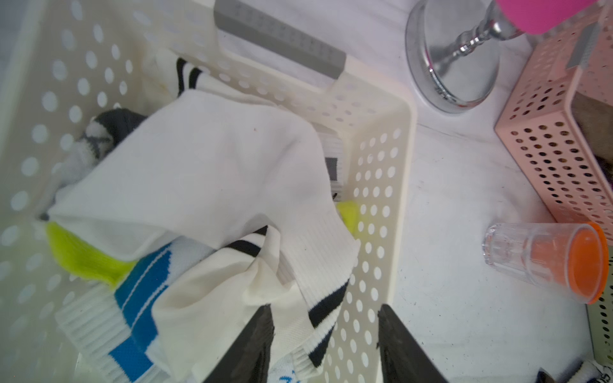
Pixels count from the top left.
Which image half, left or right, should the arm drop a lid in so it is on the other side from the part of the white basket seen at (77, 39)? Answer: Right.
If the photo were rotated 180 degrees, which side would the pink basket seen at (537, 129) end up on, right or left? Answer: Left.
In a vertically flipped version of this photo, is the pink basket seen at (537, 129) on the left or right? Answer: Right.
